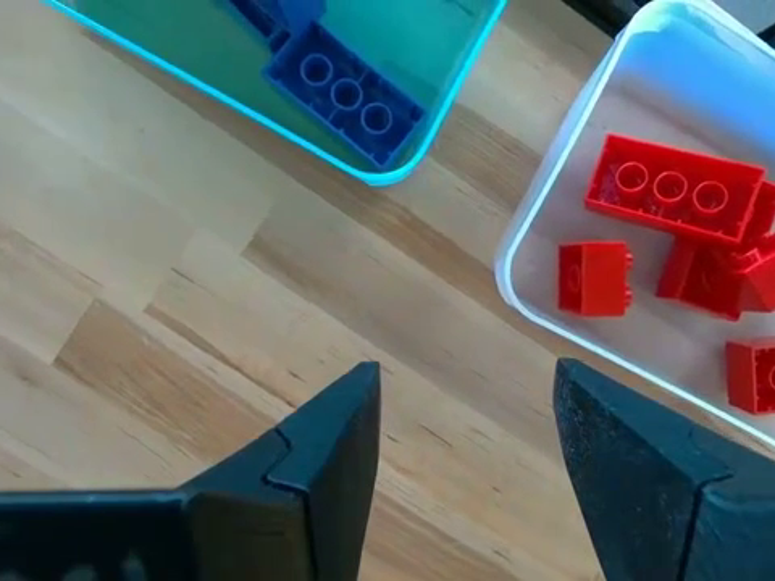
<question>To swap the places of the red block at x=770, y=362 and the blue block at x=318, y=71, which way in the image must the red block at x=770, y=362 move, left or right?</question>
<answer>Left.</answer>
<question>If you faced the camera, which of your ears, right or left, would be farther from the red block at x=770, y=362?</question>
<answer>Right.</answer>
<question>Sorting by position in the frame with the lowest in the image listed first, which of the blue block at x=318, y=71 or the red block at x=770, y=362 comes first?</question>
<answer>The red block.</answer>
<question>After turning the picture upside down, would the blue block at x=318, y=71 end up nearer the top edge than the red block at x=770, y=362?</question>
<answer>No.</answer>
